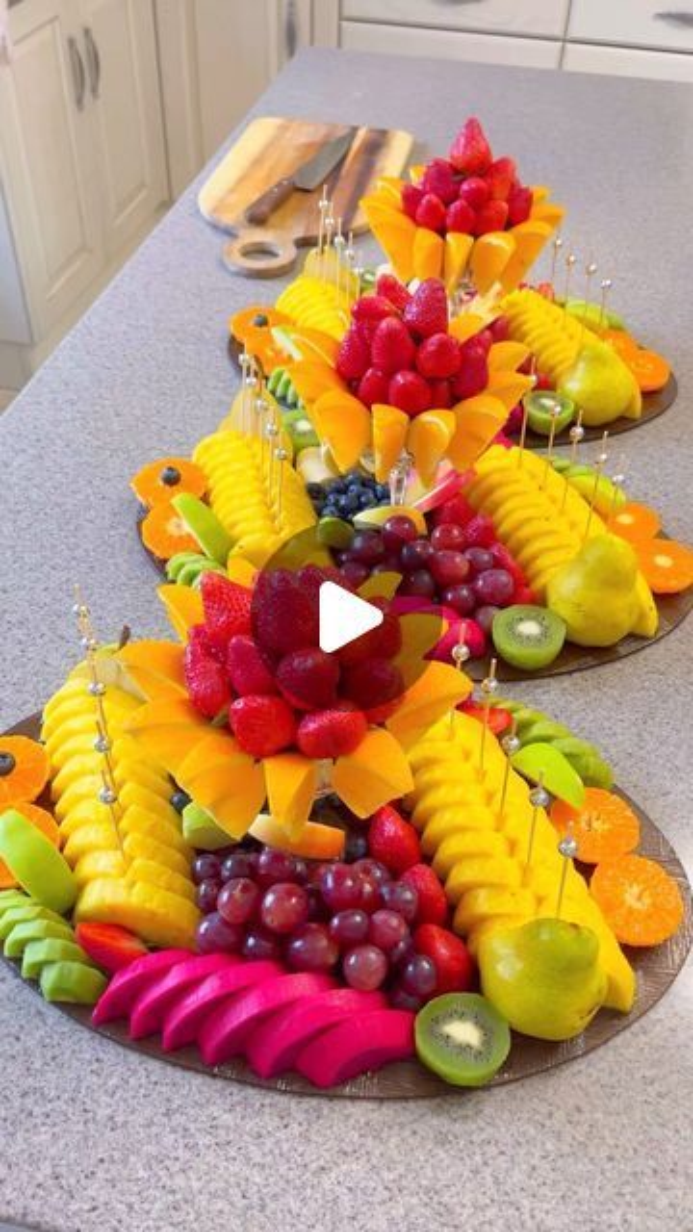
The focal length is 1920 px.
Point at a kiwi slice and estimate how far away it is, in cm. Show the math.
Location: (462, 1038)
Opposite edges: (422, 1009), (499, 1067)
Apparent size = sqrt((499 - 422)^2 + (1067 - 1009)^2) = 96 px
True size ≈ 5.4 cm
Distance = focal length * true size / apparent size = 1920 * 5.4 / 96 = 108.0 cm
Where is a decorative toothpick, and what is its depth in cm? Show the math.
Location: (566, 857)
Opposite edges: (557, 919), (570, 822)
Apparent size = sqrt((570 - 557)^2 + (919 - 822)^2) = 98 px
True size ≈ 5.4 cm
Distance = focal length * true size / apparent size = 1920 * 5.4 / 98 = 105.8 cm
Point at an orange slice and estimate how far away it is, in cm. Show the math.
Location: (638, 899)
Opposite edges: (603, 863), (672, 934)
Apparent size = sqrt((672 - 603)^2 + (934 - 863)^2) = 99 px
True size ≈ 5.9 cm
Distance = focal length * true size / apparent size = 1920 * 5.9 / 99 = 114.4 cm
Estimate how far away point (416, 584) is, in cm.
134.8
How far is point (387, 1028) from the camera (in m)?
1.05
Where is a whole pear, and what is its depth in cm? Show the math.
Location: (543, 976)
Opposite edges: (480, 942), (597, 1007)
Apparent size = sqrt((597 - 480)^2 + (1007 - 942)^2) = 134 px
True size ≈ 7.4 cm
Distance = focal length * true size / apparent size = 1920 * 7.4 / 134 = 106.0 cm
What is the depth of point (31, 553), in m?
1.43
